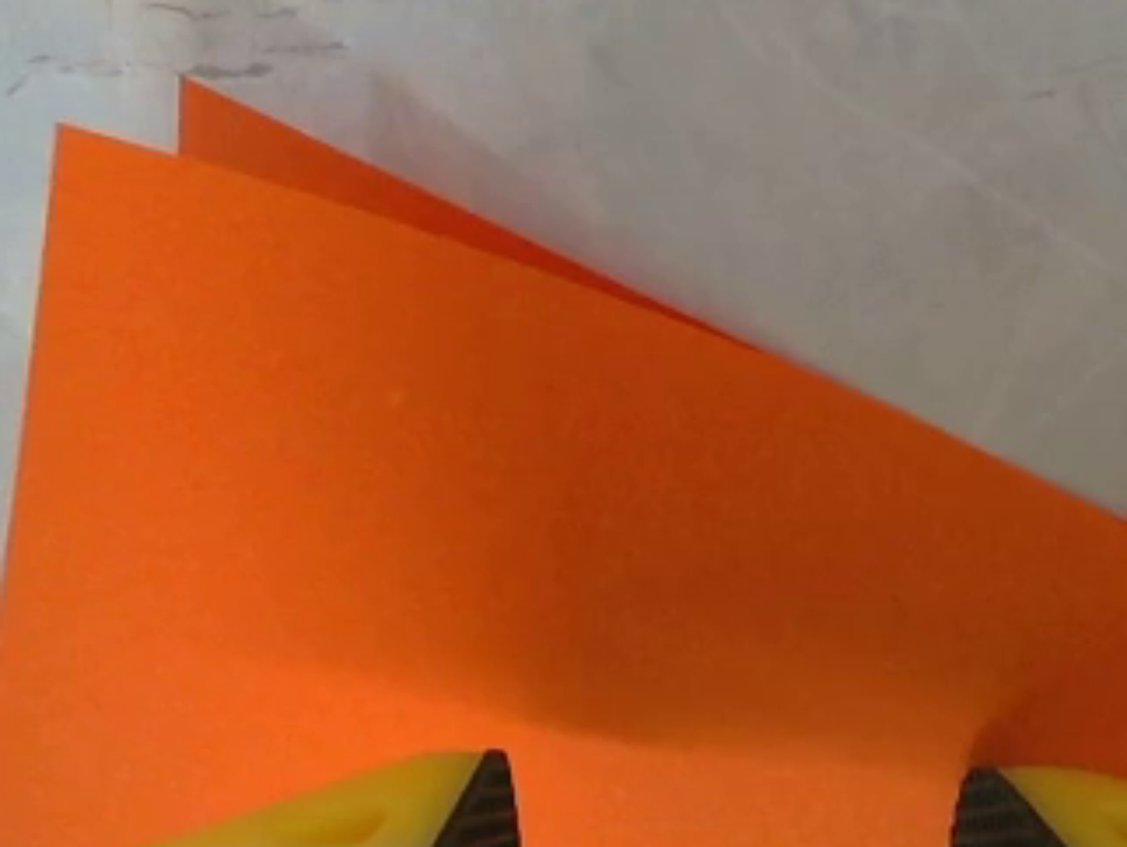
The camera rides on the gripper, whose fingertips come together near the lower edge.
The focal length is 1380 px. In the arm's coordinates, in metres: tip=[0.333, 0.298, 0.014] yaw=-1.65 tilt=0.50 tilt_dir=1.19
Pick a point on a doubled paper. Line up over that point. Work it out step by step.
Doubled paper: at (505, 474)
Spot straight below the gripper: (783, 782)
Error right in the image ≈ -0.022 m
Error up in the image ≈ 0.019 m
Image right, in the arm's axes = (cos(yaw), sin(yaw)) = (cos(-1.65), sin(-1.65)) = (-0.079, -0.997)
Image up, in the arm's axes = (-sin(yaw), cos(yaw)) = (0.997, -0.079)
Move = error right × image right + error up × image up = -0.022 × (-0.079, -0.997) + 0.019 × (0.997, -0.079) = (0.021, 0.020) m
Target = tip + move = (0.333, 0.298) + (0.021, 0.020) = (0.354, 0.318) m
Length of the move = √(0.021² + 0.020²) = 0.029 m
Lined up to begin with (within 0.02 m)? 0.029 ≥ 0.02, so no
